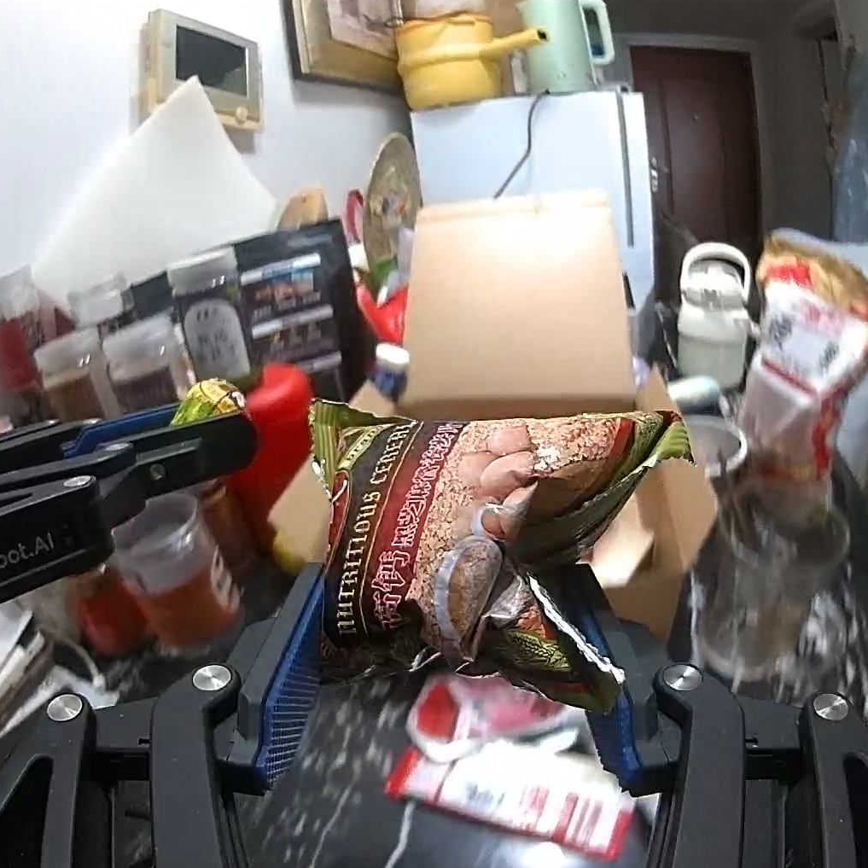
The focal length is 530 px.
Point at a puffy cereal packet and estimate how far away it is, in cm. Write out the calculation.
Position in the image: (441, 513)
Edge pixels: (492, 671), (500, 420)
Apparent size = √((500 − 492)² + (671 − 420)²) = 251 px
True size ≈ 4.7 cm
Distance = focal length × true size / apparent size = 530 × 4.7 / 251 = 9.9 cm
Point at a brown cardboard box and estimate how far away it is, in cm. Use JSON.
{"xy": [517, 293], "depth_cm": 52.5}
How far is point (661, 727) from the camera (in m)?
0.07
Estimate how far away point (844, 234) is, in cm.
154.0
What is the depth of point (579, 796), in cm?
23.3
